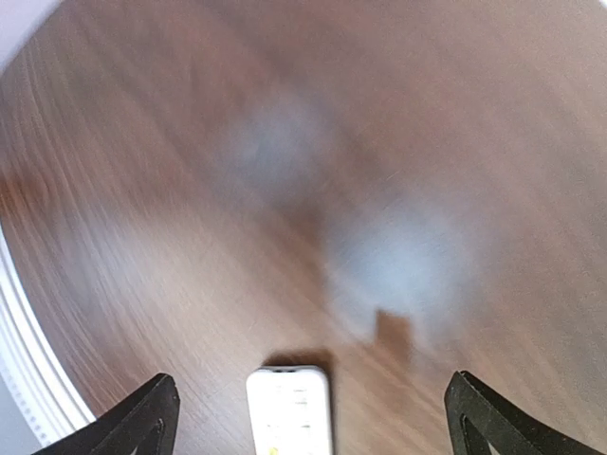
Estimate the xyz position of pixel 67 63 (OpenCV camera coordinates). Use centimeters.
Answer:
(-28.2, -19.0, 27.1)

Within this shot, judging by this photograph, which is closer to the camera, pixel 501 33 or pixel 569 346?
pixel 569 346

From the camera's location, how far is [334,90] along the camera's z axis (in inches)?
8.80

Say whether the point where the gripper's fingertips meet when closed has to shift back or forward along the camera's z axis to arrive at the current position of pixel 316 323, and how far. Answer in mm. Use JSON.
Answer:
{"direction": "forward", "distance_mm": 114}

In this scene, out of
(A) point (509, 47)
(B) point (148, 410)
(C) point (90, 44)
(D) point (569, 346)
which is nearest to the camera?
(B) point (148, 410)

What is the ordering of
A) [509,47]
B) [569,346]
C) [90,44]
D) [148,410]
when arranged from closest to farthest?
[148,410] < [569,346] < [509,47] < [90,44]

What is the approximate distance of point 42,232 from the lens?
0.246 meters

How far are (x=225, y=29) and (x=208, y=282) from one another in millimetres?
216

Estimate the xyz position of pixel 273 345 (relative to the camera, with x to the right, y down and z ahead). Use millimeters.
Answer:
(-23, 81, 207)

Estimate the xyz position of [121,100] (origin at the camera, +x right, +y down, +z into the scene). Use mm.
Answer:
(-173, -116, 249)

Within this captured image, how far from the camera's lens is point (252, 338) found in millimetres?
210

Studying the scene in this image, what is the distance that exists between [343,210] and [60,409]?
0.340 metres

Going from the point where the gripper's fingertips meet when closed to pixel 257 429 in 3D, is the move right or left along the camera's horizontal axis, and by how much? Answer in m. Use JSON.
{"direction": "left", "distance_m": 0.035}

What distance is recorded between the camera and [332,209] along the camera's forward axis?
21.4 cm

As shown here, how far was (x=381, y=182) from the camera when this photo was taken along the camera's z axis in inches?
8.33

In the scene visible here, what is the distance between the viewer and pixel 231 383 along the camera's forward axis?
20.7 cm

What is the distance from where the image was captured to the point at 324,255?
211mm

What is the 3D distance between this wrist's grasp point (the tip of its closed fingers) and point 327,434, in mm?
117

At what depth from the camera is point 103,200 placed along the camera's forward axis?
0.782ft

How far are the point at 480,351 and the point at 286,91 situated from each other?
235 mm

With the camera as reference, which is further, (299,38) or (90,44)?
(90,44)

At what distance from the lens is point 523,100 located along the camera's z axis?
0.205 metres

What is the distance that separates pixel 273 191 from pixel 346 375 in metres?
0.135

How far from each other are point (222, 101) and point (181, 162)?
0.057 metres

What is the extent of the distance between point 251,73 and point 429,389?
269 mm

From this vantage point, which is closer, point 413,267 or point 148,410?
point 148,410

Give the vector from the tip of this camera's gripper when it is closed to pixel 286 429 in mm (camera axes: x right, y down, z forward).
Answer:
(-15, 76, 85)
